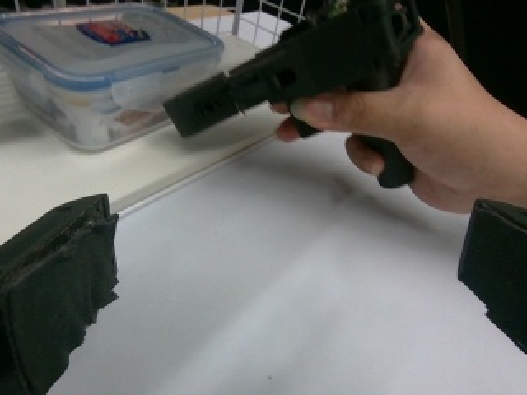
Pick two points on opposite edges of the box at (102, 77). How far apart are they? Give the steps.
Physical size ≈ 12.5 cm
Edge pixels: (14, 85), (219, 68)
Size in the image = sqrt((219 - 14)^2 + (85 - 68)^2) = 206 px
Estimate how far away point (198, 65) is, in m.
0.233
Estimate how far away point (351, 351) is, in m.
0.171
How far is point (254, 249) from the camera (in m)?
0.205
